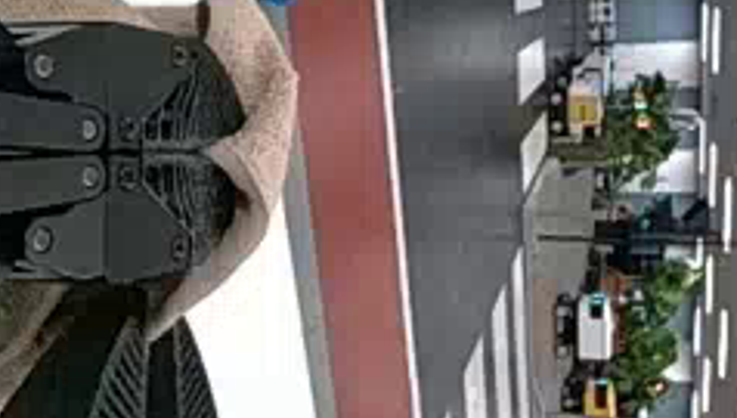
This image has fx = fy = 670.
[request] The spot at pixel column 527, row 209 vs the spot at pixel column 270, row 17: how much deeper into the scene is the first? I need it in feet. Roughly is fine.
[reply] 16 ft, approximately.
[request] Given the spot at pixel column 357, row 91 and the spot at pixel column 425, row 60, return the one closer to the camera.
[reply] The closer one is the spot at pixel column 357, row 91.
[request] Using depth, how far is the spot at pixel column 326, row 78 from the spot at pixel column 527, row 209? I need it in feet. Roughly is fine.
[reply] 16 ft
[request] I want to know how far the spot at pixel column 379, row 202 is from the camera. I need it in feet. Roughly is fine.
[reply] It's about 10 ft away.
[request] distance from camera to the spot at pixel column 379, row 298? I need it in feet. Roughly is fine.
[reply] Looks like 11 ft.
